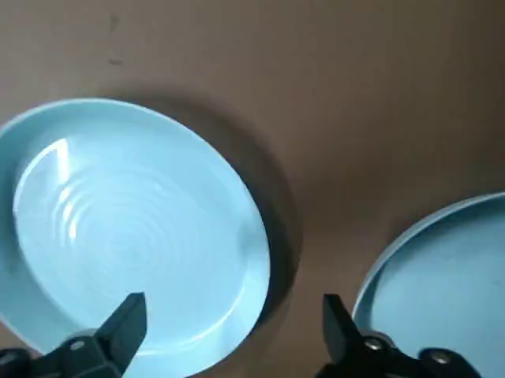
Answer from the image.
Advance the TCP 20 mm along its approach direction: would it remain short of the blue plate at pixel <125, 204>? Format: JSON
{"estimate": true}
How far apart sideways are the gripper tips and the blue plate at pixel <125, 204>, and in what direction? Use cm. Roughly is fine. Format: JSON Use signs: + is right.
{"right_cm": -7}
